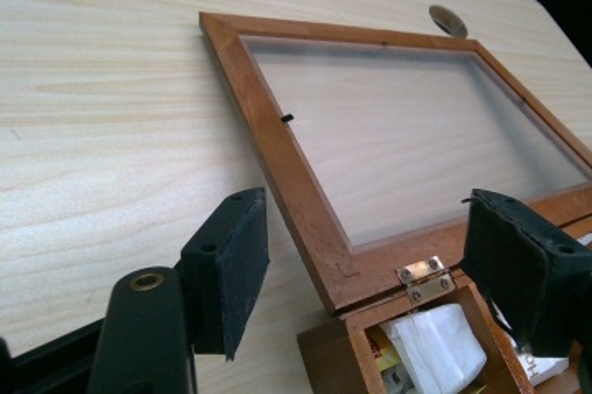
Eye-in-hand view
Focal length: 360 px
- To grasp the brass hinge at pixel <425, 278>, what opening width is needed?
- 1.6 centimetres.
